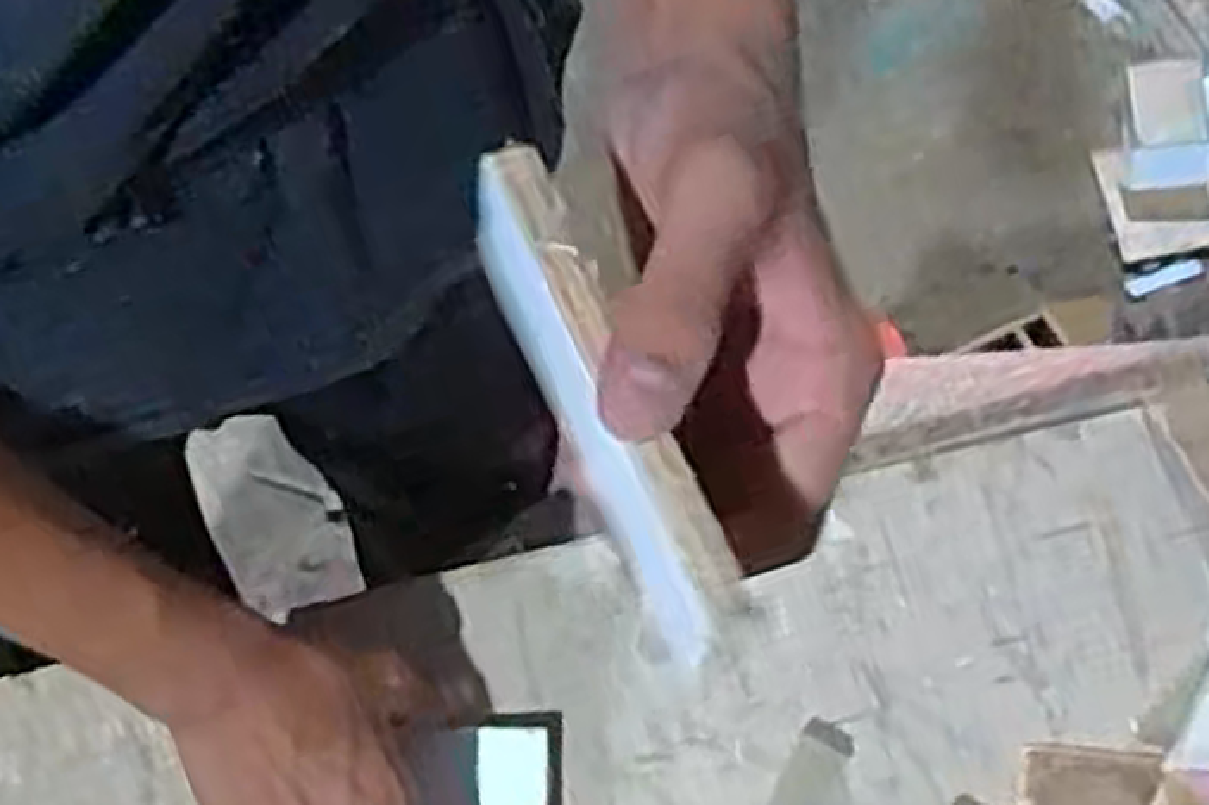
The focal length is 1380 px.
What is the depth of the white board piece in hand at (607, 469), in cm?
32.3
